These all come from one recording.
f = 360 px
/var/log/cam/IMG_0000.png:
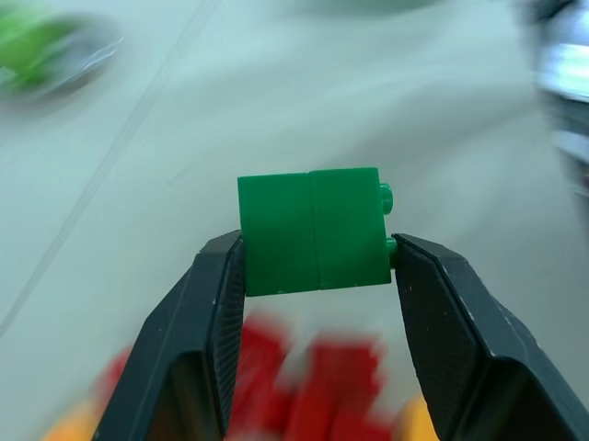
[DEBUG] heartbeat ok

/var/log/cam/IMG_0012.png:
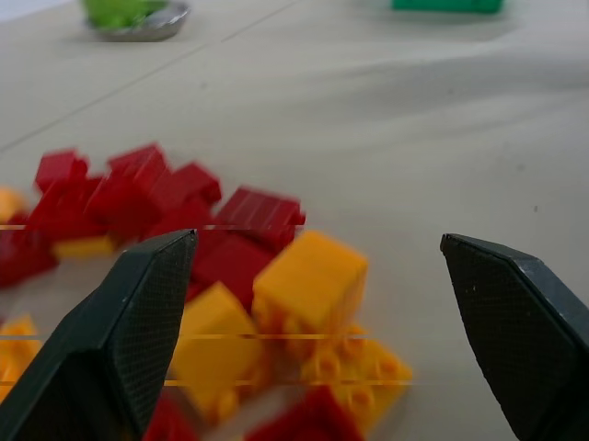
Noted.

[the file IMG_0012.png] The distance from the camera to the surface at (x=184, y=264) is nine centimetres.
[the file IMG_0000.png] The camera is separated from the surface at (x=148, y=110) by thirty-eight centimetres.
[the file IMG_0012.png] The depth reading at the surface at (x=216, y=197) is twenty-three centimetres.
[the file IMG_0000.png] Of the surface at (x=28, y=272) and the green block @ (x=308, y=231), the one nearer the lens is the green block @ (x=308, y=231).
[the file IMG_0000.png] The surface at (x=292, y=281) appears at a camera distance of nine centimetres.
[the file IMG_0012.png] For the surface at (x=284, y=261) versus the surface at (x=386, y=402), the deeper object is the surface at (x=284, y=261).
